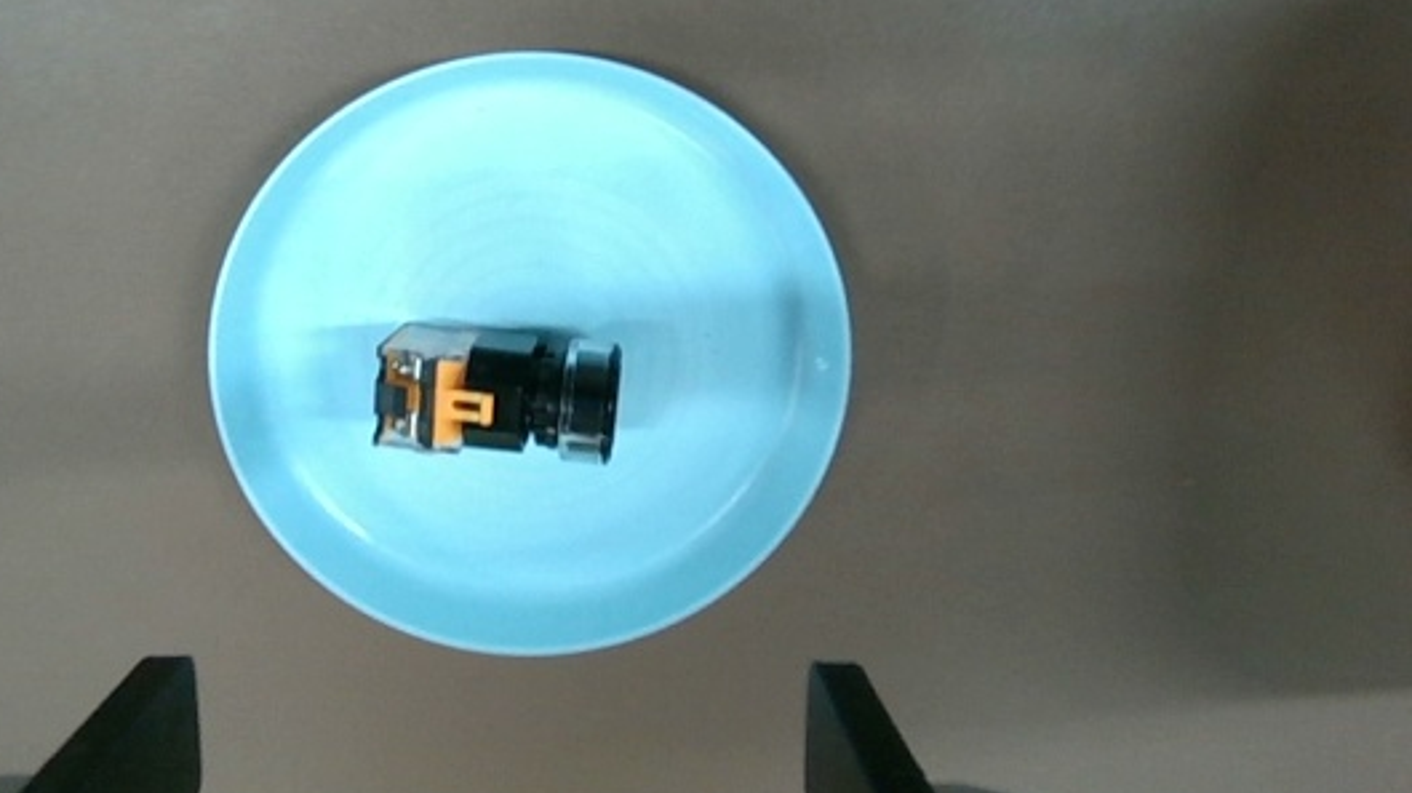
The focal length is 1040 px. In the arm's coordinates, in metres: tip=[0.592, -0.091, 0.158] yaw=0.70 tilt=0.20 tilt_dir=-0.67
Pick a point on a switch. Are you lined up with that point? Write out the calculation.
Switch: at (497, 399)
Going straight down, the gripper lands at: (509, 430)
Gap right in the picture ≈ -0.003 m
Gap up in the picture ≈ 0.009 m
Picture right, in the arm's axes = (cos(yaw), sin(yaw)) = (cos(0.70), sin(0.70)) = (0.765, 0.644)
Picture up, in the arm's axes = (-sin(yaw), cos(yaw)) = (-0.644, 0.765)
Move = gap right · picture right + gap up · picture up = -0.003 · (0.765, 0.644) + 0.009 · (-0.644, 0.765) = (-0.008, 0.005) m
Target = tip + move = (0.592, -0.091) + (-0.008, 0.005) = (0.584, -0.086) m
Length of the move = √((-0.008)² + 0.005²) = 0.009 m
Lined up (within 0.02 m)? 0.009 < 0.02, so yes
